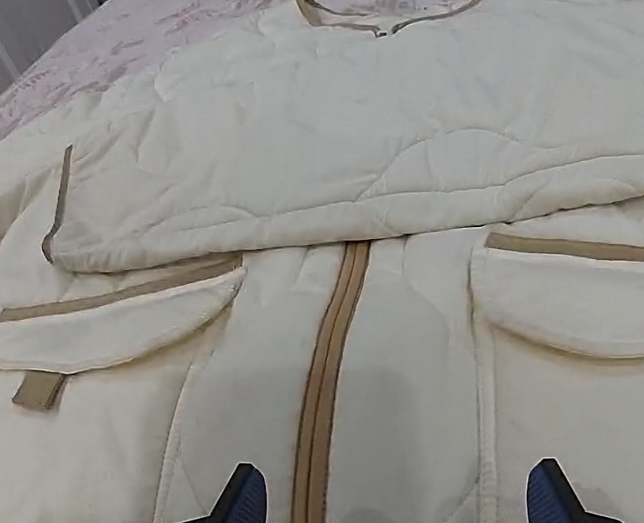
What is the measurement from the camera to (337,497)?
5.55 inches

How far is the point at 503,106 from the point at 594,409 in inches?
6.73

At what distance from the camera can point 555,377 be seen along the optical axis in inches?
5.74

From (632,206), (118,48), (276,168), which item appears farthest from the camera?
(118,48)

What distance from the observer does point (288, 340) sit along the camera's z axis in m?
0.19

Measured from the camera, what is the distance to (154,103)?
14.30 inches

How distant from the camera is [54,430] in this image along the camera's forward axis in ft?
0.60

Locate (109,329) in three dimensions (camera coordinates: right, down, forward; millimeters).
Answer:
(-94, 27, 216)

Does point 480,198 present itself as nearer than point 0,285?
Yes

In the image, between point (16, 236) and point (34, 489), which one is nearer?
point (34, 489)

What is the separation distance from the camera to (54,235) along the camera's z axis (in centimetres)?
28.5

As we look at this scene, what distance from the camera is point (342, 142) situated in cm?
26.4

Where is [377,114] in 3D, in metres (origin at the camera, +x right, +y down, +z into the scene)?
(0.028, -0.080, 0.273)

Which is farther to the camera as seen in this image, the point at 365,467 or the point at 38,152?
the point at 38,152

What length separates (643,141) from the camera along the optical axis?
207 millimetres

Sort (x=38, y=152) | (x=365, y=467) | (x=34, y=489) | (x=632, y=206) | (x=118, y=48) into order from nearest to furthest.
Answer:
(x=365, y=467)
(x=34, y=489)
(x=632, y=206)
(x=38, y=152)
(x=118, y=48)

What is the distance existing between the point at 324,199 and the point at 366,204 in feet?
0.07

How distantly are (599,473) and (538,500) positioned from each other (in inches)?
1.56

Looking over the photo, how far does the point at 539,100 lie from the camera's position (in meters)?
0.25

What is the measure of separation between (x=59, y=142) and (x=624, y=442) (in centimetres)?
41.2

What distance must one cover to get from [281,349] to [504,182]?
118mm

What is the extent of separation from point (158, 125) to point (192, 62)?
3.56 inches

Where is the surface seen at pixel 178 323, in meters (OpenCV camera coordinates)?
(-0.059, 0.024, 0.207)
